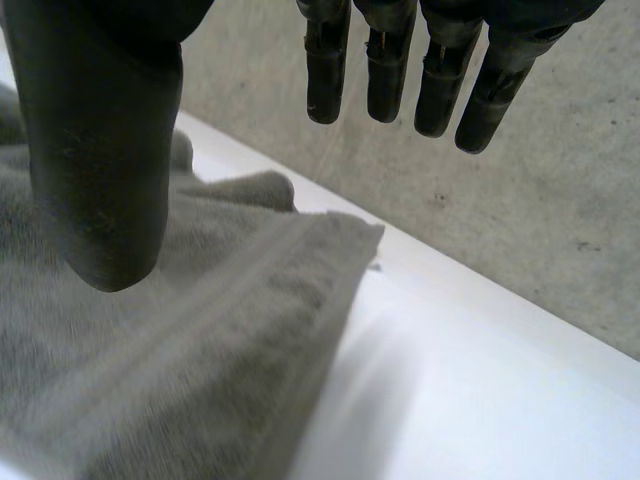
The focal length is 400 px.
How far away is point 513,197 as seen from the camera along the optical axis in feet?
1.87

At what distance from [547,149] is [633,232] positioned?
154 mm

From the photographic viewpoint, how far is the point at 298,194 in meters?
0.60

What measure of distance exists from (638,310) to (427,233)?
0.975ft

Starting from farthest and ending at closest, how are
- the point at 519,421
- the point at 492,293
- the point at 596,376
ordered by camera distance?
the point at 492,293 > the point at 596,376 > the point at 519,421

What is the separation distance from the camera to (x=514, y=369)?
1.236 feet

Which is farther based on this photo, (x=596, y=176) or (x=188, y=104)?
(x=188, y=104)

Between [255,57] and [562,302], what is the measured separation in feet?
2.13

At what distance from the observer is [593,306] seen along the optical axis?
549 millimetres

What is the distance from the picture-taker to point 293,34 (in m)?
0.68

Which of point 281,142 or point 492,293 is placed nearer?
point 492,293

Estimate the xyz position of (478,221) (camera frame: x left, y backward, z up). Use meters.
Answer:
(-0.246, -0.597, 0.023)

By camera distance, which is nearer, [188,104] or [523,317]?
[523,317]

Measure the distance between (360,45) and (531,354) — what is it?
509mm

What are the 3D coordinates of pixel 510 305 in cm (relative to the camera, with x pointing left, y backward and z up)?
(-26.4, -53.4, -9.4)

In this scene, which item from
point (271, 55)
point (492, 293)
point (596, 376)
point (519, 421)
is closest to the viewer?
point (519, 421)

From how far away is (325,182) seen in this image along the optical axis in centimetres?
69.8

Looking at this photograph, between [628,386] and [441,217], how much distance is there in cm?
31.1

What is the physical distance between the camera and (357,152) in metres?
0.66

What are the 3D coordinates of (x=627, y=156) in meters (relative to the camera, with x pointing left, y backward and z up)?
(-0.402, -0.504, 0.104)

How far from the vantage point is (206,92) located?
2.552 feet

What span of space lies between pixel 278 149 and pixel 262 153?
0.04 metres

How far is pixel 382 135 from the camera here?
2.099 ft
